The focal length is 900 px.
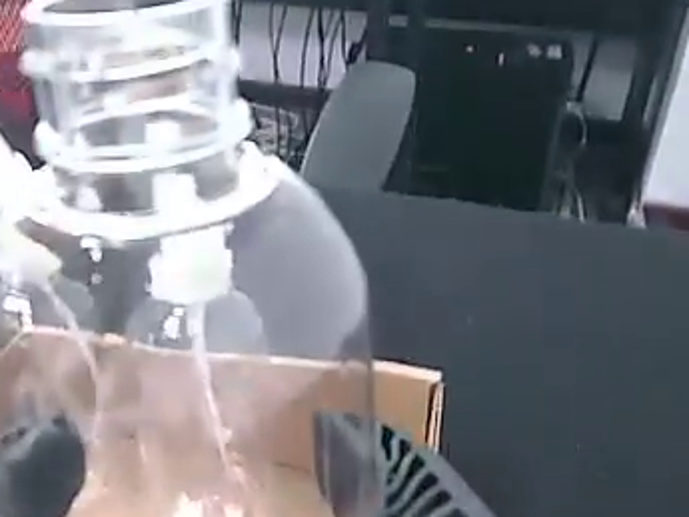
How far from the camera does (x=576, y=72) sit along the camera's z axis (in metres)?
1.768

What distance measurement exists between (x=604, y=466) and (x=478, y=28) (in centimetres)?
144.2

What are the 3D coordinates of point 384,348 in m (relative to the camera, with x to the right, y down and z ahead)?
(0.015, 0.035, 0.356)

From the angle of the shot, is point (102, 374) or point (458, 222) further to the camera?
point (458, 222)

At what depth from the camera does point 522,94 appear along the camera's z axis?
167.3cm

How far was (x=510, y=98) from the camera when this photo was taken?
168.4 centimetres

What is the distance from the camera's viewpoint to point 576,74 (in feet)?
5.801

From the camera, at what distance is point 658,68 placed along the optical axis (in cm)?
170.5

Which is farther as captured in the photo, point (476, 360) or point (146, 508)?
point (476, 360)

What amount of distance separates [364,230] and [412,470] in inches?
12.35

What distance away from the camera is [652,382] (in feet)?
1.128

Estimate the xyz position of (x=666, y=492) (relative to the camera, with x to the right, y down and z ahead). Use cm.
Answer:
(10.1, 7.4, 30.1)

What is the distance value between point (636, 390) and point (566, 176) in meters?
1.531

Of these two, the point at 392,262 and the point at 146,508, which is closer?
the point at 146,508

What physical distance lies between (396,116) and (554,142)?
39.21 inches

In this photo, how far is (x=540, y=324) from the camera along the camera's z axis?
372 mm

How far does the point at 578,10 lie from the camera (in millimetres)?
1697

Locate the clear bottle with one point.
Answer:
(176,304)
